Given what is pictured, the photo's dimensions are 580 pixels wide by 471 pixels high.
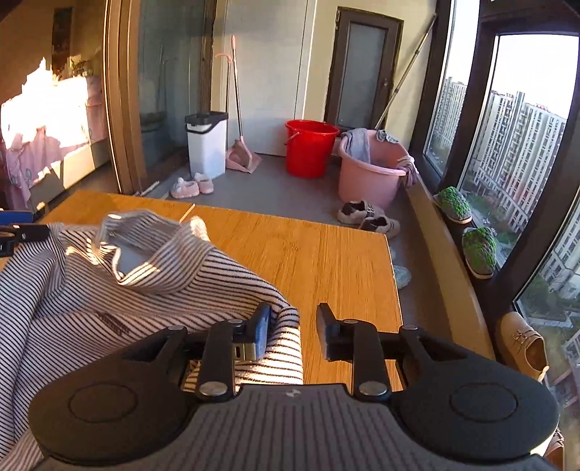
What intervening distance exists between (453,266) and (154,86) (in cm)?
196.2

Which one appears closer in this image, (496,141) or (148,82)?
(496,141)

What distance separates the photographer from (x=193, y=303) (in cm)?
15.4

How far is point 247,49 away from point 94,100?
1.041 meters

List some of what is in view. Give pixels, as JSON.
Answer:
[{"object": "sunlit bedding", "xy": [44, 105]}, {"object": "windows", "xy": [522, 120]}]

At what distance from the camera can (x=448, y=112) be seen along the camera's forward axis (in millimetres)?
1260

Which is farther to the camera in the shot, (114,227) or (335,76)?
(335,76)

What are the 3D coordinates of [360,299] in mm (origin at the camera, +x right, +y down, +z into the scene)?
(63, 51, 251)

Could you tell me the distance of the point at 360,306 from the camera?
24.3 centimetres

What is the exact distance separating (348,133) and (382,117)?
353 mm

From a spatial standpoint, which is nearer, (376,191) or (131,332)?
(131,332)

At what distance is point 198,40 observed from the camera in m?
1.335

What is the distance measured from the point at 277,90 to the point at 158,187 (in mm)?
996

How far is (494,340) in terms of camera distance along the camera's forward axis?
1.770 feet

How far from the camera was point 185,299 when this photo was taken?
0.509 ft

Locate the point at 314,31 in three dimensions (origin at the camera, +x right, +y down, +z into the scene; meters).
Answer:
(0.134, -1.378, 1.327)

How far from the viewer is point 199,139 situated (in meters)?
1.325

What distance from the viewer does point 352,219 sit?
123.1cm
